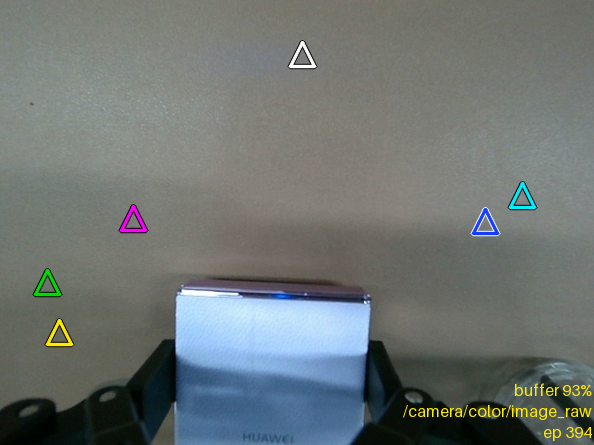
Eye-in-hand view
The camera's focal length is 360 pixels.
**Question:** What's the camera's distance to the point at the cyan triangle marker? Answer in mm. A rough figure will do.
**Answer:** approx. 157 millimetres

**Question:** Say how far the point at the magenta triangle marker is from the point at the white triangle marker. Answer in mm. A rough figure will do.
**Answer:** approx. 101 millimetres

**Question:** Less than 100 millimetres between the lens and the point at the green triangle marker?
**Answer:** no

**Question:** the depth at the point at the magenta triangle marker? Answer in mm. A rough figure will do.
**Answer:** approx. 156 millimetres

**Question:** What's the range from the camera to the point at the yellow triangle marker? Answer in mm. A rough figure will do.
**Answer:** approx. 162 millimetres

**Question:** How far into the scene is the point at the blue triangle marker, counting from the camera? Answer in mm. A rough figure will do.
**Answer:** approx. 158 millimetres

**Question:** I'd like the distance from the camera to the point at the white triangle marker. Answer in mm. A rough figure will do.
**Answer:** approx. 149 millimetres

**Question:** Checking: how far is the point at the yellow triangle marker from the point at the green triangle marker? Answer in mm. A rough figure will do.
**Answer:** approx. 24 millimetres

